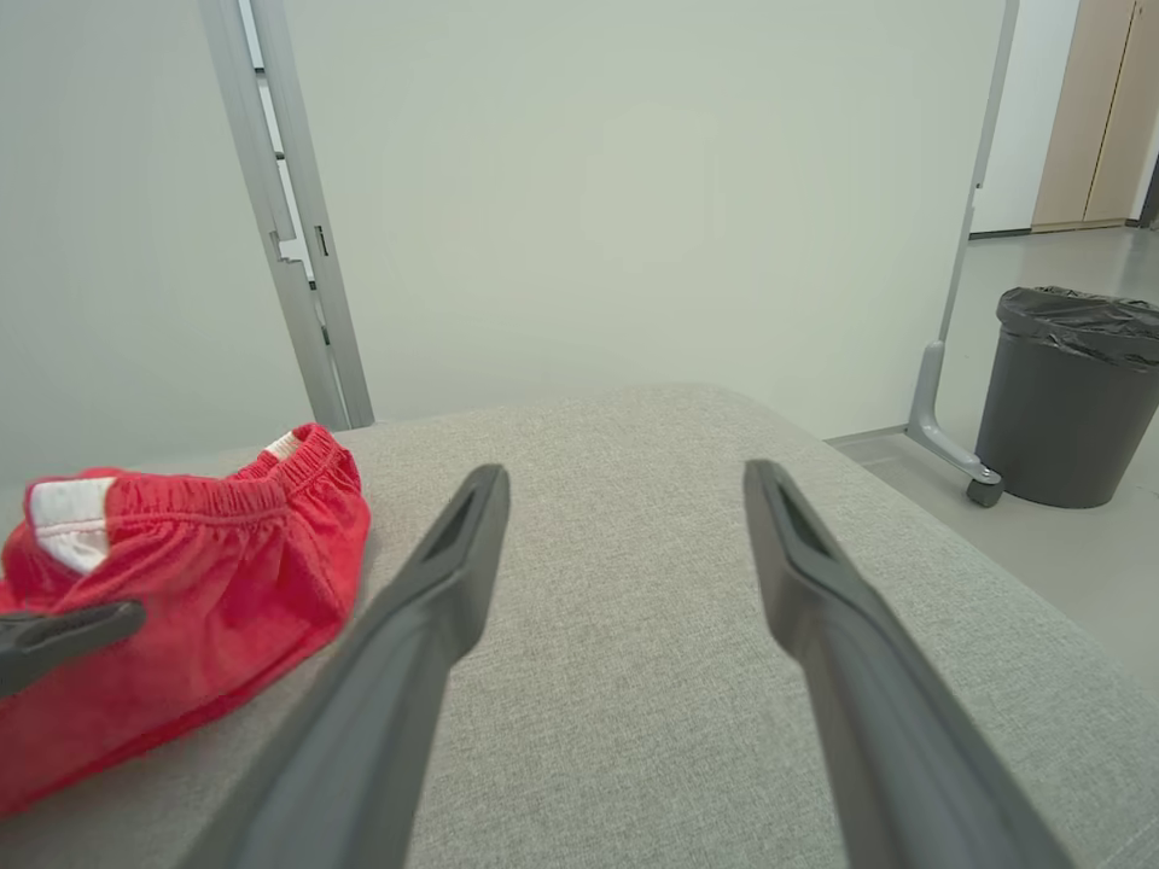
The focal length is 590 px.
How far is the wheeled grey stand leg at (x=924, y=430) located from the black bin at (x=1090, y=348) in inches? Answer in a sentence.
The straight-line distance between the wheeled grey stand leg at (x=924, y=430) and the black bin at (x=1090, y=348) is 12.2 in.
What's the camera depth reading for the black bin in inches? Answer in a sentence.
Seen from the camera, the black bin lies at a depth of 33.6 in.
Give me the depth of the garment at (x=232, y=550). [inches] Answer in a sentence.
The distance from the camera to the garment at (x=232, y=550) is 9.6 in.
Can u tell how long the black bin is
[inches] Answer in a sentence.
From one end to the other, the black bin is roughly 13.7 in.
